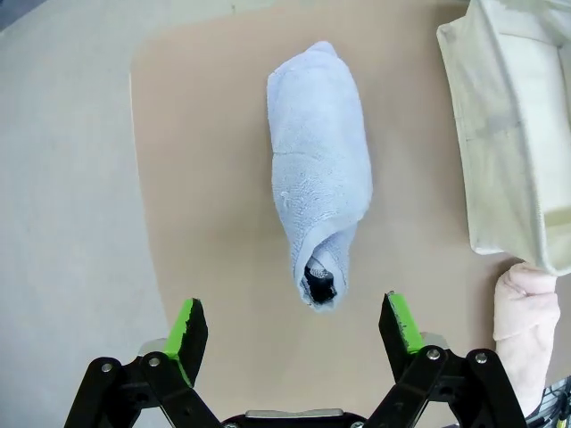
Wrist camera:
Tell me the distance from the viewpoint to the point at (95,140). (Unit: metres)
1.2 m
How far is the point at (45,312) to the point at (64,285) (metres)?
0.3 m
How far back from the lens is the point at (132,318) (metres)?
1.3 m
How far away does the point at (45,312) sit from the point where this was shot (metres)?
1.3 m
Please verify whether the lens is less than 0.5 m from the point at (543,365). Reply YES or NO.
YES
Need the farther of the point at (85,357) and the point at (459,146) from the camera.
The point at (85,357)
